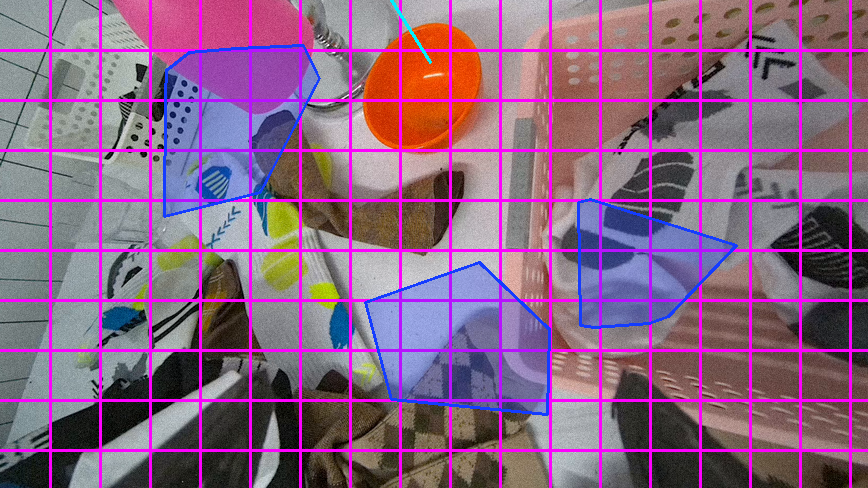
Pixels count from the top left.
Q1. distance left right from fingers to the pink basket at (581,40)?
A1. 0.094 metres right

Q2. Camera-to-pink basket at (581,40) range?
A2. around 0.242 metres

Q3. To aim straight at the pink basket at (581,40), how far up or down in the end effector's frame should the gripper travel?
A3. 0.067 metres up

